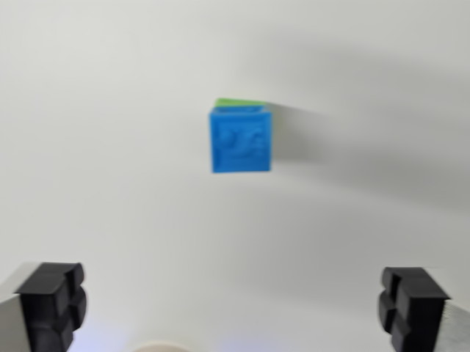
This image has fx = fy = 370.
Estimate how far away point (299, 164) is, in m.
0.429
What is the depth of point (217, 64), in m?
0.400
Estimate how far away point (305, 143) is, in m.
0.422
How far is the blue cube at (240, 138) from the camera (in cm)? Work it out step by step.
Actual size ≈ 5.1 cm
Endpoints: (212, 139), (270, 138)
Size in pixels = sqrt((270 - 212)^2 + (139 - 138)^2) = 58 px
Distance from the camera = focal length * actual size / size in pixels = 370 * 5.1 / 58 = 32.5 cm
